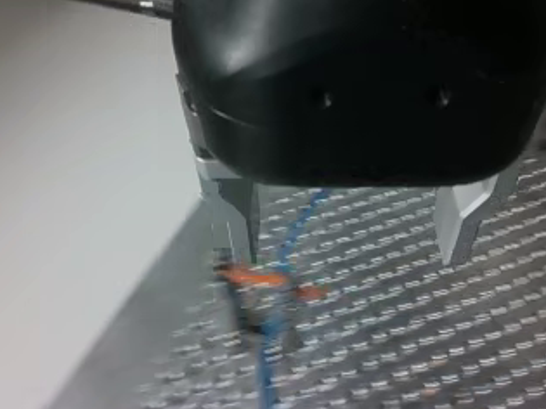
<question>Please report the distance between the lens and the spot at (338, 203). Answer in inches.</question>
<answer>16.7 inches</answer>
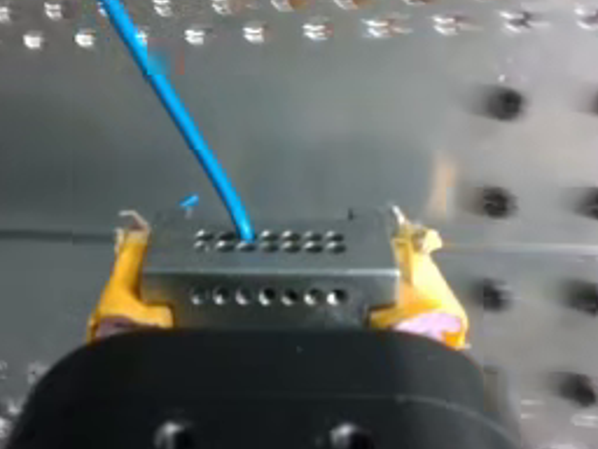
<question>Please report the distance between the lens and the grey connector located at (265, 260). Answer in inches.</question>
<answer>4.7 inches</answer>
